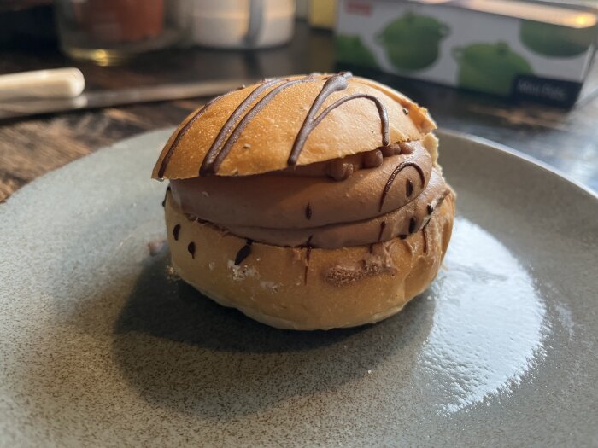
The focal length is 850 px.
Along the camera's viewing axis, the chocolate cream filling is twenty-five centimetres out.
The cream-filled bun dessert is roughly nine centimetres across.
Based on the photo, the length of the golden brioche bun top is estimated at eight centimetres.
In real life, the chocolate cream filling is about eight centimetres long.
